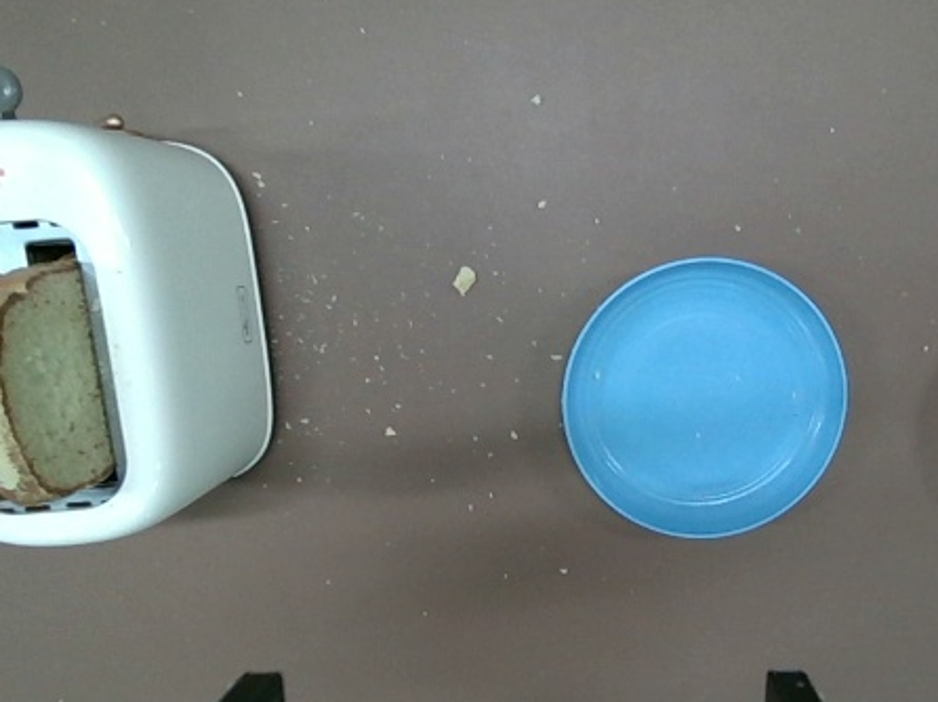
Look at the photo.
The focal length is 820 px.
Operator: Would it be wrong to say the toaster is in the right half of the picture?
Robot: Yes
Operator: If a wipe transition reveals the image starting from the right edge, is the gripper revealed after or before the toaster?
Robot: Before
